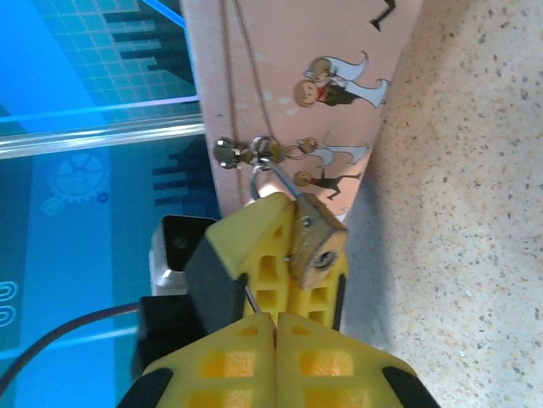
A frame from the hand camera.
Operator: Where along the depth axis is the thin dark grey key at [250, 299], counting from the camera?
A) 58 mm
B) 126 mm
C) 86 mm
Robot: B
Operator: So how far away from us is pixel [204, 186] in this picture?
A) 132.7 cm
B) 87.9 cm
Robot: B
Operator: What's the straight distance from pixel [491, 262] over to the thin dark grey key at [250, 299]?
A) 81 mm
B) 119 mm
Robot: B
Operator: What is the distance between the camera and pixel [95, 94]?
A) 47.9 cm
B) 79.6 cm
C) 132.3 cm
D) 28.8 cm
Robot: B
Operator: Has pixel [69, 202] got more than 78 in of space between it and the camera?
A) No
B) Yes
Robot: A
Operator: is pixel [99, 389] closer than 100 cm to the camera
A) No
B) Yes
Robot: B
